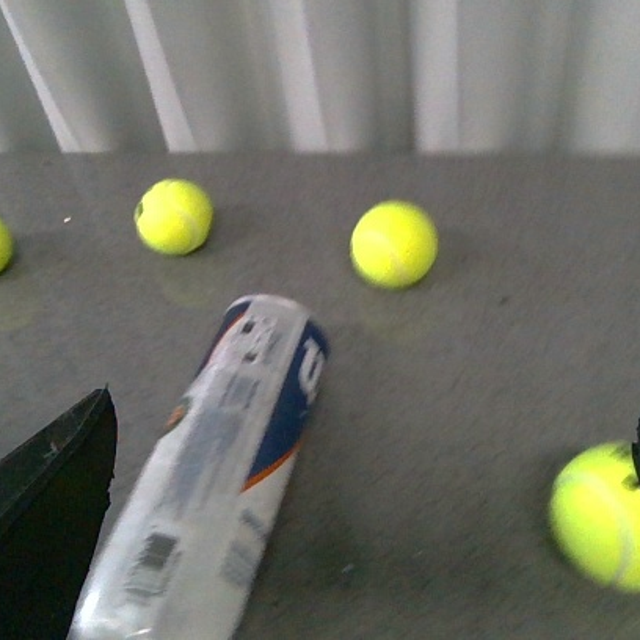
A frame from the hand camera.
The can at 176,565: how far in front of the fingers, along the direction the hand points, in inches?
around 3.7 inches
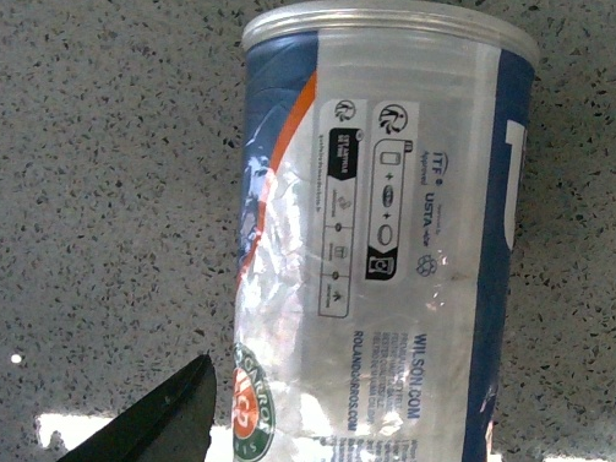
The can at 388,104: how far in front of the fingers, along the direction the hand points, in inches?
around 0.7 inches
